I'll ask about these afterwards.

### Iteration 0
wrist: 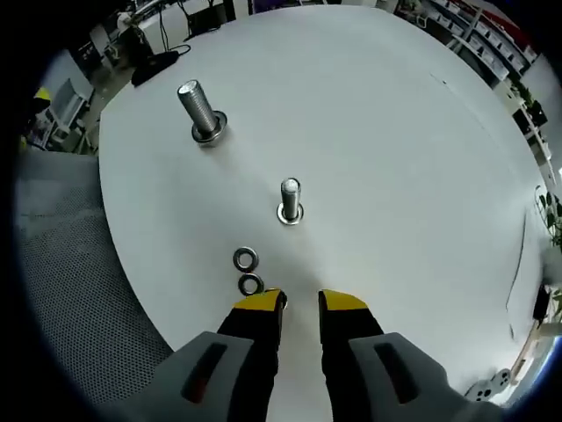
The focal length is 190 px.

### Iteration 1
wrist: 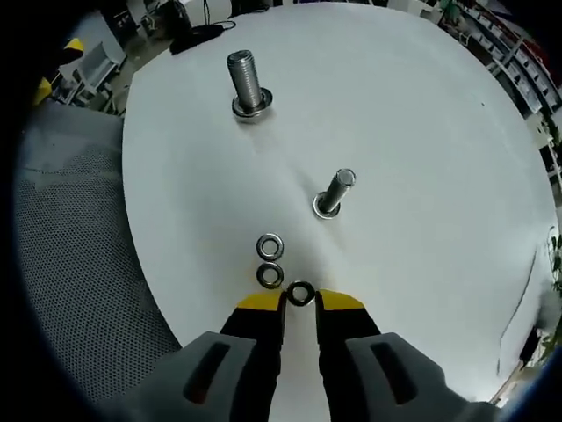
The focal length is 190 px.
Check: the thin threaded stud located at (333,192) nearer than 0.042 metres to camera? no
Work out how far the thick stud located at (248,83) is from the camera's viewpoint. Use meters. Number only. 0.111
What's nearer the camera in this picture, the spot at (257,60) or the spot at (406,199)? spot at (406,199)
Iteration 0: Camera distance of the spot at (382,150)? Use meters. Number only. 0.158
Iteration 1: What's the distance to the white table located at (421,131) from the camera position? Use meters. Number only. 0.148
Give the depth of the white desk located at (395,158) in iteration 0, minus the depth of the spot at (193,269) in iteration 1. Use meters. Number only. 0.031
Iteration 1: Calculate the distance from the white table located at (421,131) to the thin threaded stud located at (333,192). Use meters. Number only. 0.148
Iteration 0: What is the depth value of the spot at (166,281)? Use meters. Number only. 0.125
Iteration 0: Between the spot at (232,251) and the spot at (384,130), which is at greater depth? spot at (384,130)
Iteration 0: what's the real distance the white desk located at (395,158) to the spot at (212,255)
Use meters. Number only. 0.185
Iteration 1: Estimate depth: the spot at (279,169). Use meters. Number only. 0.141
